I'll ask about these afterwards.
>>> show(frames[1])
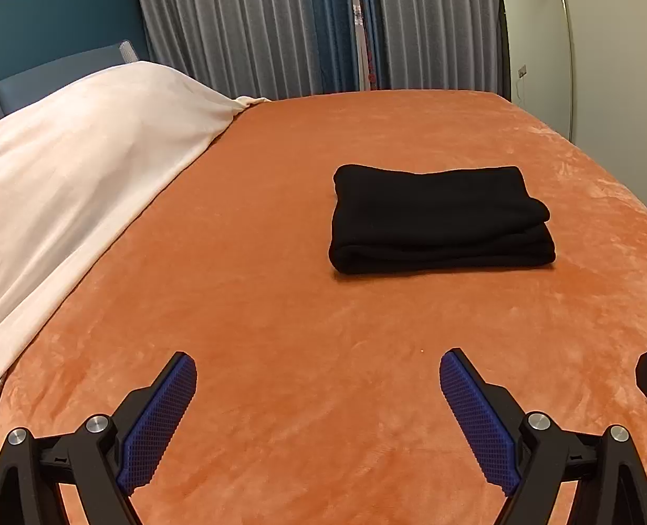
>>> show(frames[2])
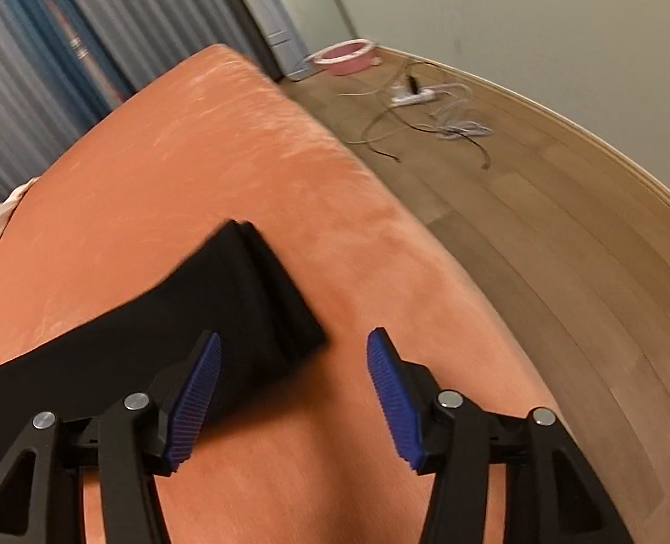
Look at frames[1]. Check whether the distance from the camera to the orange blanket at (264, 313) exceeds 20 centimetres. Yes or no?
Yes
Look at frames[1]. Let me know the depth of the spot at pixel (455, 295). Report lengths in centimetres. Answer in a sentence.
The distance from the camera to the spot at pixel (455, 295) is 33.8 centimetres.
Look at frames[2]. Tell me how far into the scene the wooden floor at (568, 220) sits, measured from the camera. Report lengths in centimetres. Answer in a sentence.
From the lens, the wooden floor at (568, 220) is about 66.5 centimetres away.
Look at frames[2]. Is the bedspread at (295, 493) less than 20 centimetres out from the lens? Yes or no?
Yes
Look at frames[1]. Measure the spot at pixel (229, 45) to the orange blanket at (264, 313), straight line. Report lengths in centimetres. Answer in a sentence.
The real-world distance between the spot at pixel (229, 45) and the orange blanket at (264, 313) is approximately 201.4 centimetres.
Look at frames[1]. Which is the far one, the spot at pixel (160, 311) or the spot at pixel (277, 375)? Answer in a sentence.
Out of the spot at pixel (160, 311) and the spot at pixel (277, 375), the one further from the camera is the spot at pixel (160, 311).
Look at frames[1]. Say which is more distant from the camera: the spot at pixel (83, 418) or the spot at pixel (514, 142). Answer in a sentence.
As for the spot at pixel (83, 418) and the spot at pixel (514, 142), the farther away is the spot at pixel (514, 142).
